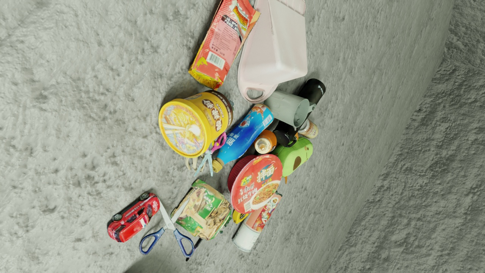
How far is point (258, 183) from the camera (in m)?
0.97
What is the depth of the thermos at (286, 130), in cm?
107.7
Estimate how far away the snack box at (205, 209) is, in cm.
87.5
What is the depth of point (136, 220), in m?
0.70
